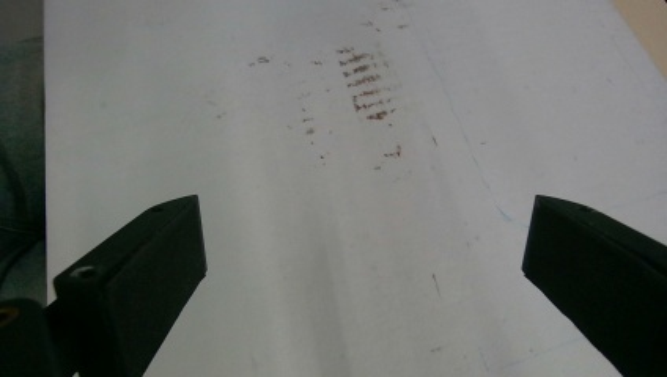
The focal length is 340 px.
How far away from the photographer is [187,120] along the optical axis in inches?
9.96

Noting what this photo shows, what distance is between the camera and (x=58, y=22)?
0.895 ft

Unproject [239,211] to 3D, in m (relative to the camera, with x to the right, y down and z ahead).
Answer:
(-0.063, 0.016, 0.234)

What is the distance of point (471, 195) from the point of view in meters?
0.251

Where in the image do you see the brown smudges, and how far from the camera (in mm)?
(365, 80), 276 mm

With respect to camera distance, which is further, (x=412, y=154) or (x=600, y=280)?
(x=412, y=154)

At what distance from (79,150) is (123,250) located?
22.4 cm

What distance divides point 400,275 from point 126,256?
189 millimetres

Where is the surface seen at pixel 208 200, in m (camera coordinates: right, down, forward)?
(-0.085, 0.008, 0.234)

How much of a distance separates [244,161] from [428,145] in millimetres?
138

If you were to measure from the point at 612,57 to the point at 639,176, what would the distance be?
0.116 metres

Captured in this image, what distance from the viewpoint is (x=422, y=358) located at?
0.212 meters

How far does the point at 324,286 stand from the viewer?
0.222 meters

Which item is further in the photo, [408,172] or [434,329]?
[408,172]

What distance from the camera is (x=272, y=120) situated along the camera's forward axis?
0.258 m

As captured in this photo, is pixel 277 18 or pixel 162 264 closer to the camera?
pixel 162 264

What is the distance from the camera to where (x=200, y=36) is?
0.278m

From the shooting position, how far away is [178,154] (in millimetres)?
243
